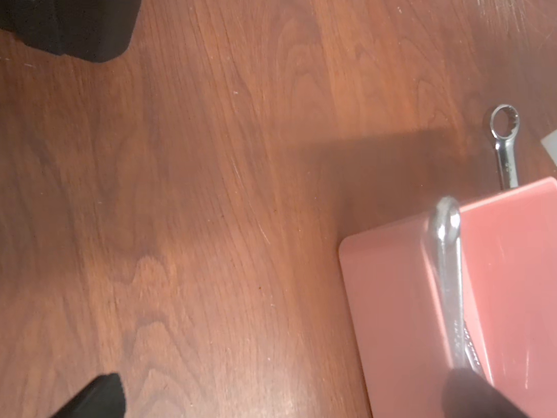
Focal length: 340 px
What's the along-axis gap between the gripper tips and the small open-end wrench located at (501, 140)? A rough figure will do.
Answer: 283 millimetres.
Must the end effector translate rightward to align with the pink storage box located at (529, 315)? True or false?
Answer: True.
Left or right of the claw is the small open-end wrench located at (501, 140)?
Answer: Right.
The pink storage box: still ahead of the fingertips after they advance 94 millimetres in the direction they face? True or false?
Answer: True.
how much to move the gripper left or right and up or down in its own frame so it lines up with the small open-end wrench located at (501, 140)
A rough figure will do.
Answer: 227 millimetres right, 42 millimetres down.
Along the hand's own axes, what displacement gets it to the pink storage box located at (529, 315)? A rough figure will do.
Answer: 192 millimetres right, 127 millimetres down, 138 millimetres forward.
